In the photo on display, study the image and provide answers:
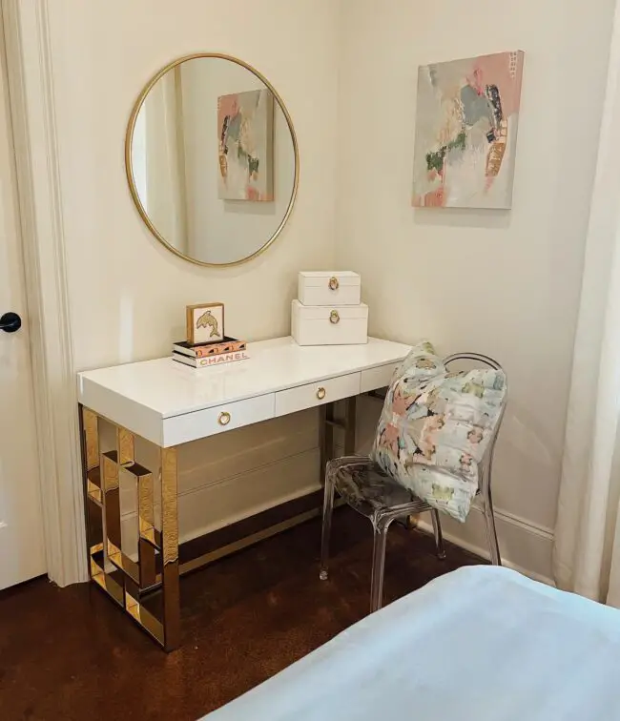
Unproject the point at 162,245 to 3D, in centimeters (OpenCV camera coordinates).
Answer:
(-52, -41, 239)

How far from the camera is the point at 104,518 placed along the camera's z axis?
233 cm

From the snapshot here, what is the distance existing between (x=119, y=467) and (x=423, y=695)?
57.0 inches

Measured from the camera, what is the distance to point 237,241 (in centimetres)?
261

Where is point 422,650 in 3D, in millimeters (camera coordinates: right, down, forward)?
(185, 480, 1117)

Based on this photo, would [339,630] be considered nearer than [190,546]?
Yes

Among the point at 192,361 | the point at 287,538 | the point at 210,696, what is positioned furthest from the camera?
the point at 287,538

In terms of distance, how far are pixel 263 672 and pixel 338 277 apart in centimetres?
145

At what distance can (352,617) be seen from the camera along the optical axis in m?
2.26

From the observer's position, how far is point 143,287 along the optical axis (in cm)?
238

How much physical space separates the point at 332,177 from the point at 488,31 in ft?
2.82

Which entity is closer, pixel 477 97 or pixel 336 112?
pixel 477 97

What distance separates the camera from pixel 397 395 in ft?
7.38

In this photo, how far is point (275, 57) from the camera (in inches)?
102

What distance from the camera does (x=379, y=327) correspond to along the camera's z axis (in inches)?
114

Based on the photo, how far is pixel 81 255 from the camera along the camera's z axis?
2189 millimetres

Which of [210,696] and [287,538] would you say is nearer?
[210,696]

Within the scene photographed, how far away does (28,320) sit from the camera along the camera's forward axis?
2221mm

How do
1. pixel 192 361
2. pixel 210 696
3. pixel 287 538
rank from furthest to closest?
pixel 287 538, pixel 192 361, pixel 210 696

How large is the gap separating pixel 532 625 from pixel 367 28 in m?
2.35

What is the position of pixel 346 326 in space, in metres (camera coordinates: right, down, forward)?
(0.15, -0.14, 2.70)

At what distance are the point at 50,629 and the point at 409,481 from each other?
1242 mm

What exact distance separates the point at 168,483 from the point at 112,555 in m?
0.56
